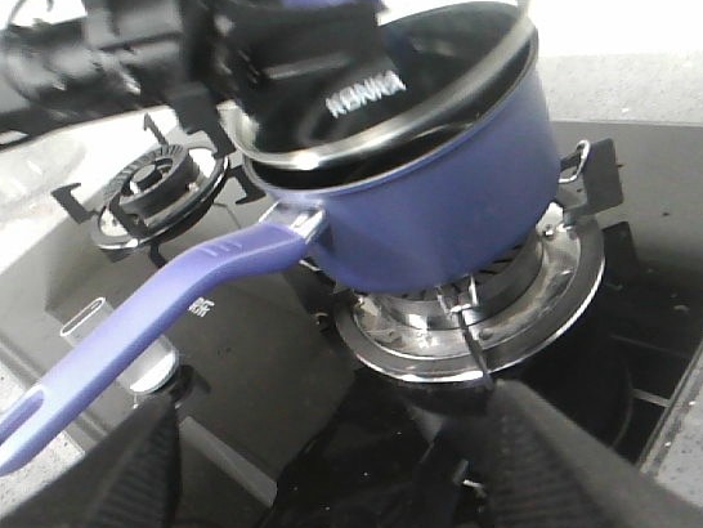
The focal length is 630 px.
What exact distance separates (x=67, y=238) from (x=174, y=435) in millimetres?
727

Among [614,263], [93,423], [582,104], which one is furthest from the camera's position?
[582,104]

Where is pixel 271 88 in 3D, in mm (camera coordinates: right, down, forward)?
(-40, -87, 311)

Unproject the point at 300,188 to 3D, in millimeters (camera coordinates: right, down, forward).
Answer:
(-25, -38, 314)

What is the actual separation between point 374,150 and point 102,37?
13.4cm

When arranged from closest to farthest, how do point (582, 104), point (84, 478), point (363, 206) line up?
point (84, 478) < point (363, 206) < point (582, 104)

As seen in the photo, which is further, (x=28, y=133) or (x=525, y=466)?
(x=28, y=133)

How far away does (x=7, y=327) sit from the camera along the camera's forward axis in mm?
653

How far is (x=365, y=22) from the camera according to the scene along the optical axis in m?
0.31

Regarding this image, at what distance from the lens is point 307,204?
0.31 m

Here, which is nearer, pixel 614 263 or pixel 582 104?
pixel 614 263

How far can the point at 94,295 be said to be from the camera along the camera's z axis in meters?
0.63

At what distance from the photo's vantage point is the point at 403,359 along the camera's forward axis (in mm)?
382

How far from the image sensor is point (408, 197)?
0.29 m

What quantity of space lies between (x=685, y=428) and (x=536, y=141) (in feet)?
0.50

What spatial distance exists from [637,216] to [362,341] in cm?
18.9

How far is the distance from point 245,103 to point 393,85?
7.4 cm

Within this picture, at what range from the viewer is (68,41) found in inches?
12.26

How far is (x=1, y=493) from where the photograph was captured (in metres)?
0.46

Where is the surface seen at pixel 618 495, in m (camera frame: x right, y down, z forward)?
(0.032, 0.028, 0.077)

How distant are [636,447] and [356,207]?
0.562ft

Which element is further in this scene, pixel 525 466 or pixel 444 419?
pixel 444 419

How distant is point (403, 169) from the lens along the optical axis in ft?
0.92
